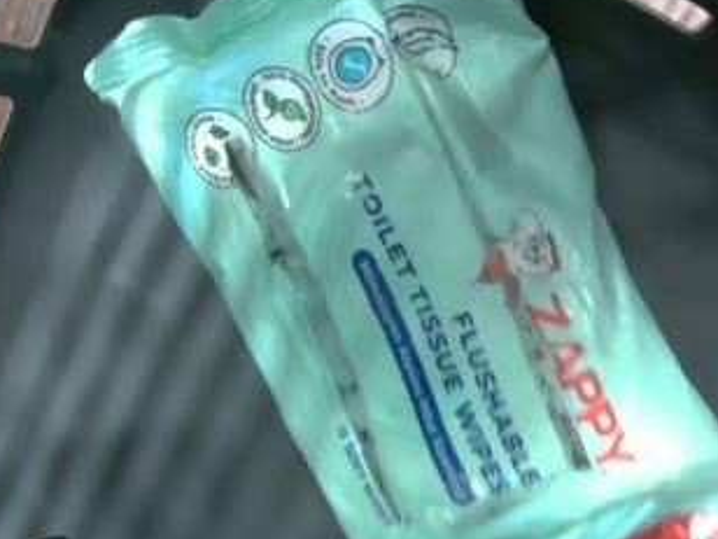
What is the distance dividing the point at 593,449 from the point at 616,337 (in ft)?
0.064

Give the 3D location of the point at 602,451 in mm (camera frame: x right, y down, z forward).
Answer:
(42, 31, 123)

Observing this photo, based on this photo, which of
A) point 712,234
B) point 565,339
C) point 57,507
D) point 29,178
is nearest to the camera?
point 565,339

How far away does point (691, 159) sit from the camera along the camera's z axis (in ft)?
0.466

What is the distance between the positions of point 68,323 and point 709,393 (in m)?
0.140

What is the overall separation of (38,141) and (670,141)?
0.411 feet

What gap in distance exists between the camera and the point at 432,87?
0.415ft

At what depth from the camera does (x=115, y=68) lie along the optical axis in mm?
150

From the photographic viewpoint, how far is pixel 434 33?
4.99 inches

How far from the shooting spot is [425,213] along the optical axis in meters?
0.129

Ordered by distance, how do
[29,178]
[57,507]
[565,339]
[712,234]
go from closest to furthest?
1. [565,339]
2. [712,234]
3. [29,178]
4. [57,507]

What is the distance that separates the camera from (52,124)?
0.162 meters

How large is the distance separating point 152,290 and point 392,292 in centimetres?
6.3

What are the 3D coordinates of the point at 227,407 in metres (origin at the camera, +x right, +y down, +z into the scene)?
(-0.029, 0.031, 0.172)

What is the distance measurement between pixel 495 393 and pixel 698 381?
50 millimetres

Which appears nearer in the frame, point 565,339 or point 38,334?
point 565,339

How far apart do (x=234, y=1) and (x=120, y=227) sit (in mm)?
58

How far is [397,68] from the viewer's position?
0.416ft

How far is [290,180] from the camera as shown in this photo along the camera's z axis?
13.7cm

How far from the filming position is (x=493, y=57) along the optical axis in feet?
0.420

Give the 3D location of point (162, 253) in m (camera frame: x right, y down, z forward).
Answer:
(-0.042, -0.003, 0.170)

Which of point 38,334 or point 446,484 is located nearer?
point 446,484
